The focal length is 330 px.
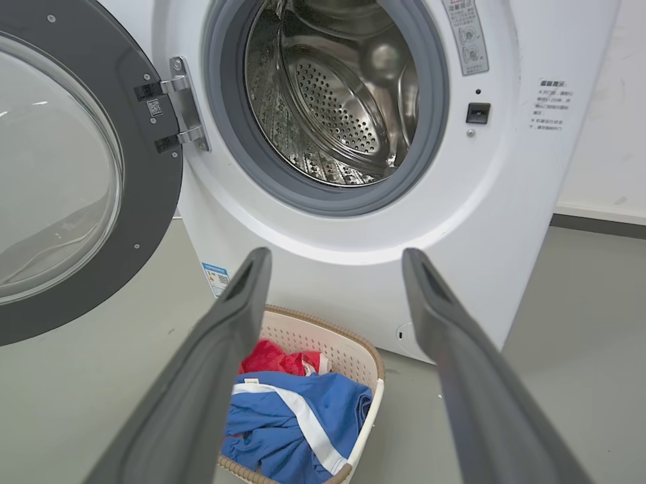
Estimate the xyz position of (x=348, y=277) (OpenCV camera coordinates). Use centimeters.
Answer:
(4.2, 5.9, 56.1)

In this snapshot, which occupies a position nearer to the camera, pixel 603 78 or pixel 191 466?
pixel 191 466

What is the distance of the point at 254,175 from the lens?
545 millimetres

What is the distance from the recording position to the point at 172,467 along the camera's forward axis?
0.056 m

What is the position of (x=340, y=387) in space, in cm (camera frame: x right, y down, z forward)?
(2.5, 21.5, 49.1)

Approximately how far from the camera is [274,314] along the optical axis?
597 mm

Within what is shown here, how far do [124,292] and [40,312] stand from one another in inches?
19.31

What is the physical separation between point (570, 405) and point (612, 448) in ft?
0.261

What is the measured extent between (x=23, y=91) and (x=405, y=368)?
2.303 feet

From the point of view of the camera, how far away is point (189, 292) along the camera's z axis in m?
0.883

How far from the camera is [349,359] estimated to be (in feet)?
1.835

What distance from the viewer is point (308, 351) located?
61.0 cm

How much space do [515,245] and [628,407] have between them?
1.386 feet

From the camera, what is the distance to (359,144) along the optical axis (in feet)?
2.745

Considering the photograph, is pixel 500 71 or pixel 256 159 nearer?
pixel 500 71

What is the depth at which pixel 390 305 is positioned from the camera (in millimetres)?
561

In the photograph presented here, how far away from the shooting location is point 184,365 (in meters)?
0.071

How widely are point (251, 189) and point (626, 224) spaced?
1006 mm

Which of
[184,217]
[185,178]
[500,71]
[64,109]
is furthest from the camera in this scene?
[184,217]

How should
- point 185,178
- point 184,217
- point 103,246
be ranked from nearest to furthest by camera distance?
point 103,246, point 185,178, point 184,217

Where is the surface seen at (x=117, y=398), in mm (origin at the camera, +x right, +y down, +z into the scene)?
(-404, 308, 652)

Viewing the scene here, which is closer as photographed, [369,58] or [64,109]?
[64,109]

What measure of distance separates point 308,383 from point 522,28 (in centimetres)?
49.3
